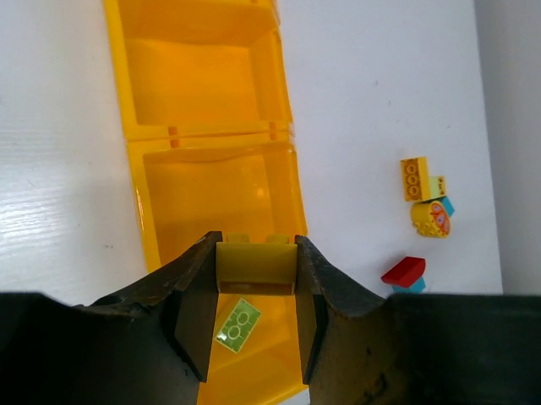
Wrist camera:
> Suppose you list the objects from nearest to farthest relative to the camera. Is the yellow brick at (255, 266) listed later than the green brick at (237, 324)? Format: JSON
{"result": "no"}
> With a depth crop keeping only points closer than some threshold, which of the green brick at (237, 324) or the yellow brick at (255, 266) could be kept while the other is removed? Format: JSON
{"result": "the yellow brick"}
